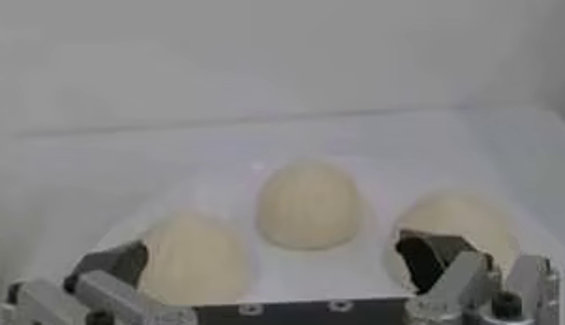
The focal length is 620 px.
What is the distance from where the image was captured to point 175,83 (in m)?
0.675

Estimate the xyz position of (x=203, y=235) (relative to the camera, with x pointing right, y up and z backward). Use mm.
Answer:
(-56, -50, -436)

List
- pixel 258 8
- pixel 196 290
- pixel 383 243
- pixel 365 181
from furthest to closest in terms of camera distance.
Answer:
pixel 258 8 → pixel 365 181 → pixel 383 243 → pixel 196 290

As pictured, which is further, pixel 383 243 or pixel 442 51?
pixel 442 51

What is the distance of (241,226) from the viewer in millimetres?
486

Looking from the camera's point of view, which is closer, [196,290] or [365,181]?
[196,290]

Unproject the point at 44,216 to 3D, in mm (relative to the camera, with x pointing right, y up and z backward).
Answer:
(-207, -47, -530)

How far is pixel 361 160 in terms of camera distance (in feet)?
1.899

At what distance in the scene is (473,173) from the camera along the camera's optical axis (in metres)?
0.546

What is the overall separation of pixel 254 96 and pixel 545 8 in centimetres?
31.2

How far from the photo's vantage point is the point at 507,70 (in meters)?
0.663

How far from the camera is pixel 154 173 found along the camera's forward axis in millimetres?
589

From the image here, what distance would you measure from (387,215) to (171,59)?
0.996 feet

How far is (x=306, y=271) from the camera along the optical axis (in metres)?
0.434

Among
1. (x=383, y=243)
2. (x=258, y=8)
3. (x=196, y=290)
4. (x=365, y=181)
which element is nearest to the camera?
(x=196, y=290)

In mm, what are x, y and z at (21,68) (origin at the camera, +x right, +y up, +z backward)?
(-293, 105, -669)

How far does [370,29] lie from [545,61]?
0.187 m

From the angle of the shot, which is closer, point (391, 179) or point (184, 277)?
point (184, 277)

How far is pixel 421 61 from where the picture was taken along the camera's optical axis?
0.659m

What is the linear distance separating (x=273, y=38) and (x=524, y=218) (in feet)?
1.046

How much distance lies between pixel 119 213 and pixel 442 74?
36.7cm

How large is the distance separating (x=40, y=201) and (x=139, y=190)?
0.296 feet

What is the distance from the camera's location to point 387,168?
565 millimetres
